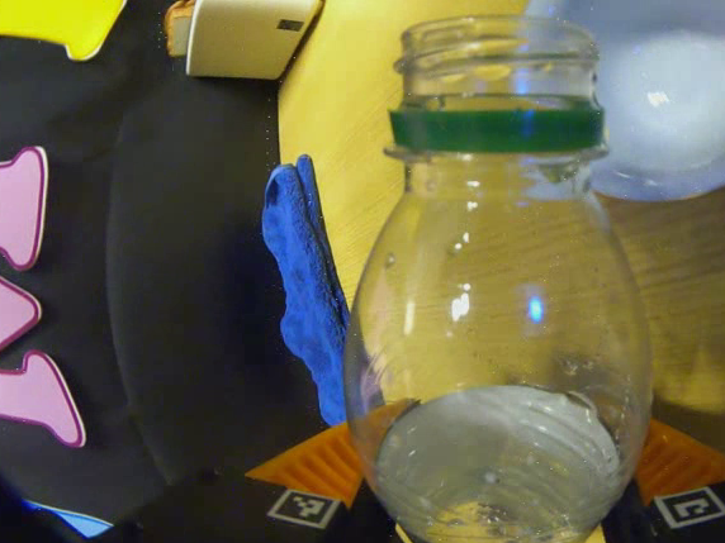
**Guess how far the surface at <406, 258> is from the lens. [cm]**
Roughly 7.7 centimeters from the viewpoint.

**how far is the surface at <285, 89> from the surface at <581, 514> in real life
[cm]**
Straight line: 60.6 centimeters.

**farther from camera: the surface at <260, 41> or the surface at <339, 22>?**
The surface at <260, 41> is more distant.

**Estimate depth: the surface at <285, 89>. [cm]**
Approximately 52.9 centimeters.

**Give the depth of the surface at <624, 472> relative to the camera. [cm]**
About 6.6 centimeters from the camera.

